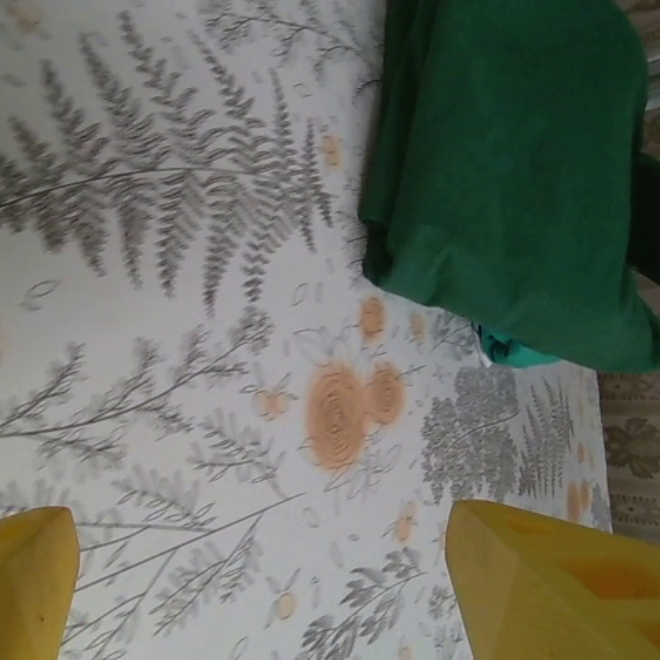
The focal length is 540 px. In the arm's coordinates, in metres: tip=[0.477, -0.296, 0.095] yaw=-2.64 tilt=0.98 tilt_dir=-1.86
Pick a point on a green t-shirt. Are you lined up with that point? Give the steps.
Green t-shirt: at (509, 165)
Spot straight below the gripper: (63, 493)
Offset right in the image: about 0.199 m
Offset up in the image: about 0.143 m
Image right, in the arm's axes = (cos(yaw), sin(yaw)) = (cos(-2.64), sin(-2.64)) = (-0.877, -0.481)
Image up, in the arm's axes = (-sin(yaw), cos(yaw)) = (0.481, -0.877)
Move = offset right * image right + offset up * image up = 0.199 * (-0.877, -0.481) + 0.143 * (0.481, -0.877) = (-0.106, -0.221) m
Goal = tip + move = (0.477, -0.296) + (-0.106, -0.221) = (0.371, -0.517) m
Distance to move = sqrt((-0.106)^2 + (-0.221)^2) = 0.245 m
Lined up (within 0.02 m)? 0.245 >= 0.02, so no
